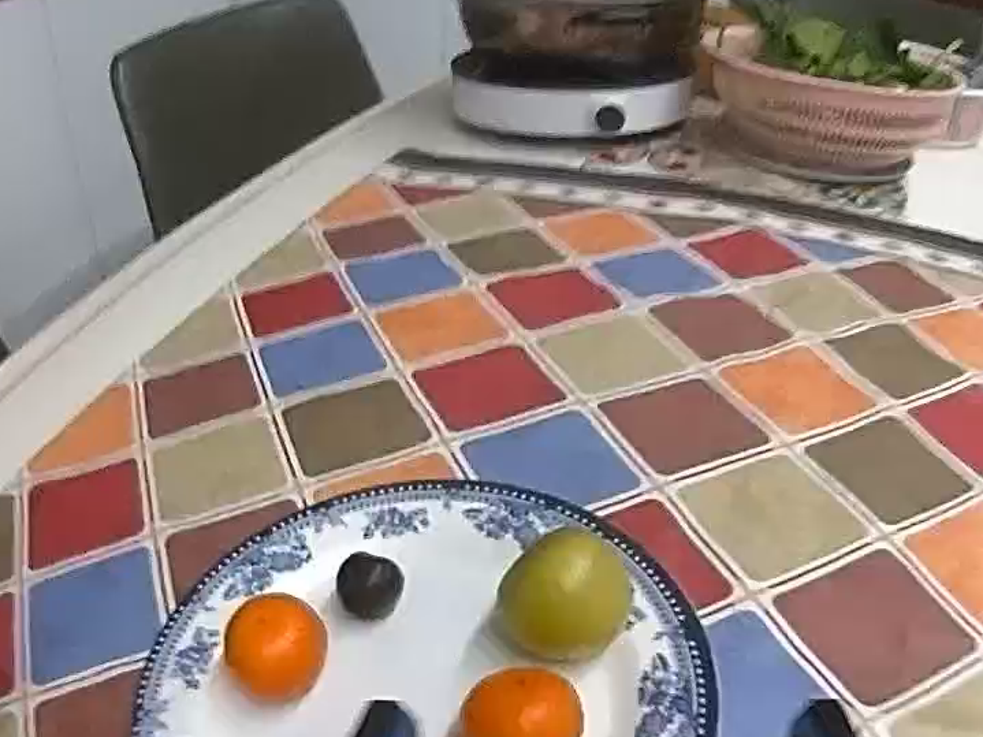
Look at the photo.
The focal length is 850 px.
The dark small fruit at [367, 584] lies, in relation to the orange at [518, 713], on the left side of it in the image.
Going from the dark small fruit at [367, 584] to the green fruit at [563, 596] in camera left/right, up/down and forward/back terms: 7.9 centimeters to the right, 0.0 centimeters down and 2.7 centimeters back.
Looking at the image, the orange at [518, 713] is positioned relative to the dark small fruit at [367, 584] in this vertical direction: down.
